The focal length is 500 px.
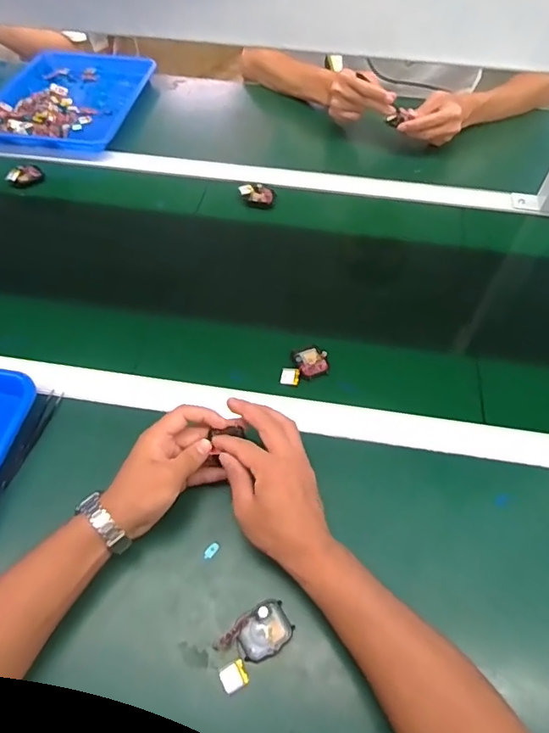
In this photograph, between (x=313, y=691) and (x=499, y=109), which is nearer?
(x=313, y=691)

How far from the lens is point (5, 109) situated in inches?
33.21

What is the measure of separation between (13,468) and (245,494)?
248mm

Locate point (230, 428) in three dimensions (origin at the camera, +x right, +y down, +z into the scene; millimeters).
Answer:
(-42, 59, 472)

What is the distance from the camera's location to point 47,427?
1.778ft

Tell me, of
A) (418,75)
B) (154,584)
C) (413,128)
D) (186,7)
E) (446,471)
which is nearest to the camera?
(186,7)

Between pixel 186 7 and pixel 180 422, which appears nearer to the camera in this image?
pixel 186 7

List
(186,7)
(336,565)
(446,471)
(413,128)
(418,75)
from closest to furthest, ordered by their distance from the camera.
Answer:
(186,7)
(336,565)
(446,471)
(413,128)
(418,75)

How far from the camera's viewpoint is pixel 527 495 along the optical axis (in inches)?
19.82

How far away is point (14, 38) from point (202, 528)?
108.3 cm

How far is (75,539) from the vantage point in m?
0.414

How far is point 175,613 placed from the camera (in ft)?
1.434

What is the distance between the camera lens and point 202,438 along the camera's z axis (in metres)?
0.476

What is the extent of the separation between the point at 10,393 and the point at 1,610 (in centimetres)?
22.9

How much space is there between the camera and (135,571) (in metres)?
0.453

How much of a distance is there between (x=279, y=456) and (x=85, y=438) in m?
0.268

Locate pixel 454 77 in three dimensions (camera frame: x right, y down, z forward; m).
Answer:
(0.376, -0.602, 1.035)

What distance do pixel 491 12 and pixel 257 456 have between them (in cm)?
33.9

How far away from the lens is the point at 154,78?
3.158 ft

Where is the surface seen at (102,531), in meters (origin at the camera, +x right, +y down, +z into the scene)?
(-0.146, 0.140, 0.422)

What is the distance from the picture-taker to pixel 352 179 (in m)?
0.806

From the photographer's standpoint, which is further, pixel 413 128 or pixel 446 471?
pixel 413 128

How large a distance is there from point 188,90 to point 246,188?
0.365m
